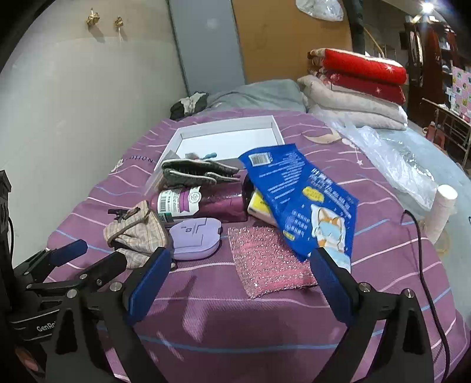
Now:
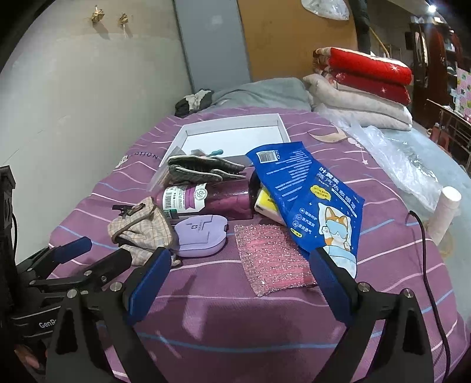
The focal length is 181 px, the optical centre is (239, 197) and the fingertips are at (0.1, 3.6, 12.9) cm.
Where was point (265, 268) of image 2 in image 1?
[258, 270]
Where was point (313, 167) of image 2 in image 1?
[306, 169]
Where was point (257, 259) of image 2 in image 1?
[250, 261]
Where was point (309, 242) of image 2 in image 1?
[302, 244]
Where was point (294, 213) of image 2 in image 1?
[286, 215]
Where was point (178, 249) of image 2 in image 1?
[173, 252]
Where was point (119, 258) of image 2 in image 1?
[114, 261]
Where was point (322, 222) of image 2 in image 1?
[314, 224]
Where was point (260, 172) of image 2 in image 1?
[252, 175]
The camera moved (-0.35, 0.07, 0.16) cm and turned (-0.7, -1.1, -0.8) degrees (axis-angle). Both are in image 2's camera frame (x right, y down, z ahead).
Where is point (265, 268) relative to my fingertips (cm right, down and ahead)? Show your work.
Match in image 1: (258, 270)
Lens distortion: small
Without the rotation = (258, 270) rotated by (0.7, 1.1, 0.8) degrees = (260, 268)
Disparity in x = 260 − 265 = -5 px, too small to triangulate
Depth ≈ 13.6 cm
Right of the camera ≈ 2.1 cm
Down from the camera ≈ 5.6 cm
From the fingertips = (right, down, depth) − fingertips = (2.1, 5.6, 13.6) − (0.1, 3.6, 12.9) = (2.0, 2.0, 0.7) cm
Is that point where the fingertips would close? no
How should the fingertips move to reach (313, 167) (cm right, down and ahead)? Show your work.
Match in image 1: (306, 169)
Lens distortion: small
Without the rotation = (306, 169) rotated by (0.7, 1.1, 0.8) degrees = (311, 167)
Disparity in x = 311 − 313 = -2 px, too small to triangulate
Depth ≈ 20.1 cm
Right of the camera ≈ 8.8 cm
Down from the camera ≈ -3.6 cm
From the fingertips = (right, down, depth) − fingertips = (8.8, -3.6, 20.1) − (0.1, 3.6, 12.9) = (8.7, -7.2, 7.2) cm
Is that point where the fingertips would close? no
